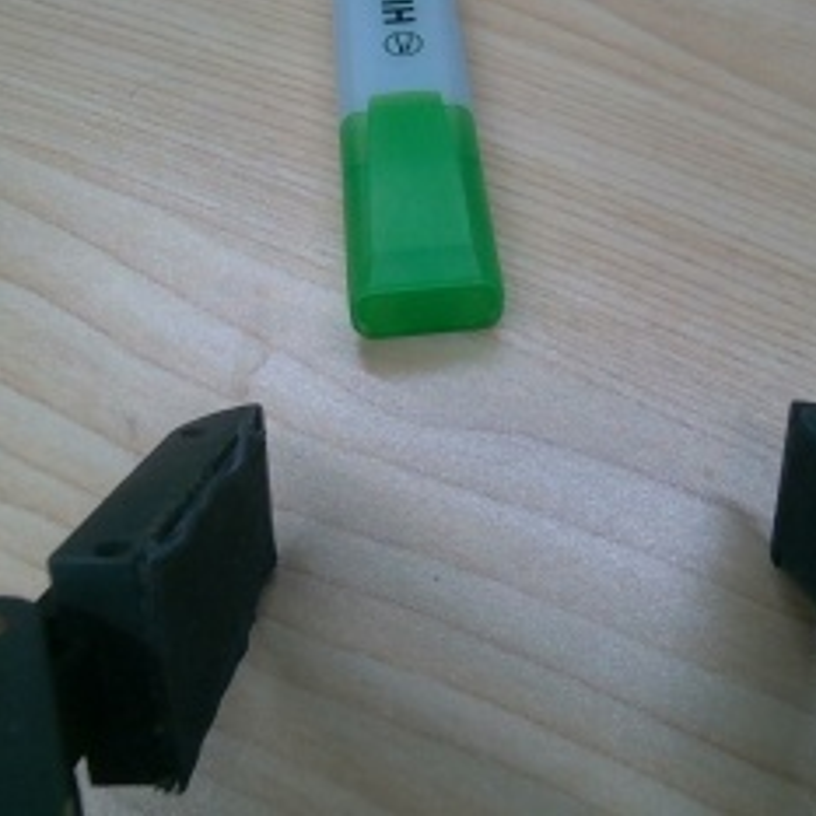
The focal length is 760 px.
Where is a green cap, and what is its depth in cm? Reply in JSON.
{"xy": [418, 232], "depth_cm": 11.9}
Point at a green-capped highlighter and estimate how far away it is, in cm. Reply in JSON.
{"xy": [425, 281], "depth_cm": 11.6}
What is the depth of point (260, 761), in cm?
9.6
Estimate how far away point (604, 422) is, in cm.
12.0
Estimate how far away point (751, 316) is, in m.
0.130
